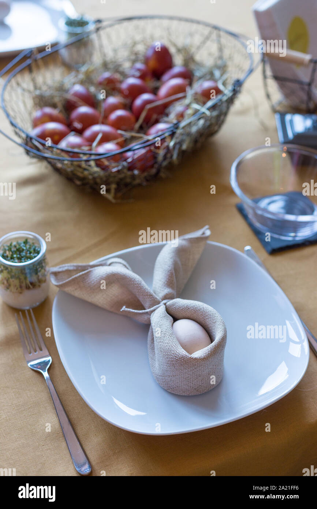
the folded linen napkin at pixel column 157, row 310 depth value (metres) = 0.67
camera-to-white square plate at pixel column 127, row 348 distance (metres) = 0.68
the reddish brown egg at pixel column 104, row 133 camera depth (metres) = 0.85
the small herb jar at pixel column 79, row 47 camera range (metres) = 1.06
